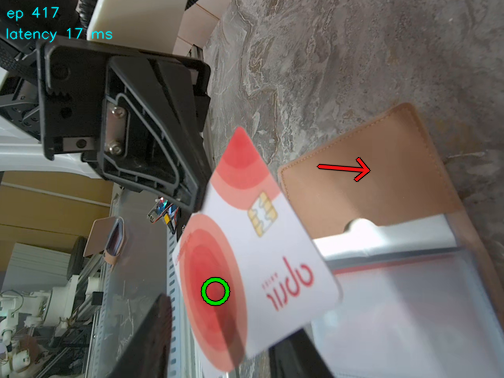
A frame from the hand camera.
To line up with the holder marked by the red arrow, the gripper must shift right.
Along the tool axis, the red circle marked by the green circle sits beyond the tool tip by 0.007 m.
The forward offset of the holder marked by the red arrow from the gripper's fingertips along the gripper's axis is 0.085 m.
